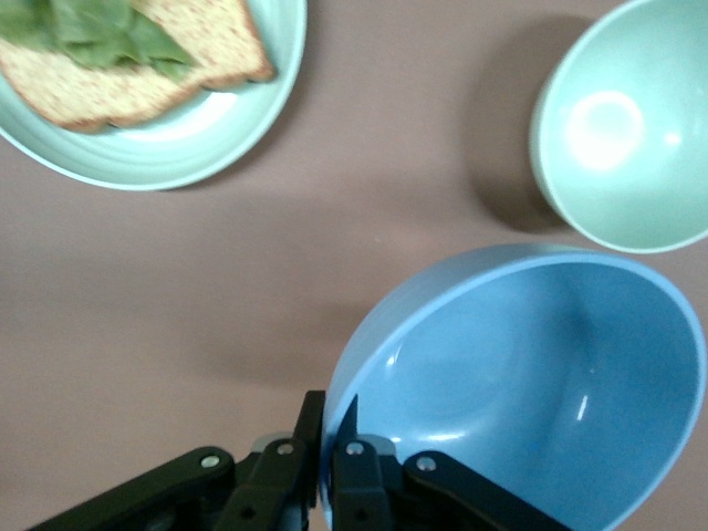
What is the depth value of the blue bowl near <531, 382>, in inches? ~7 in
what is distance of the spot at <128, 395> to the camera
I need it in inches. ~12 in
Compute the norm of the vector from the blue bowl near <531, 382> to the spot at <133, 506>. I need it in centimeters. ~15 cm
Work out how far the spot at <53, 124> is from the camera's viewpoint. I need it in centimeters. ~25 cm
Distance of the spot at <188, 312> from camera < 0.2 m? No
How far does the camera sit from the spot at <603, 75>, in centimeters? ~26 cm
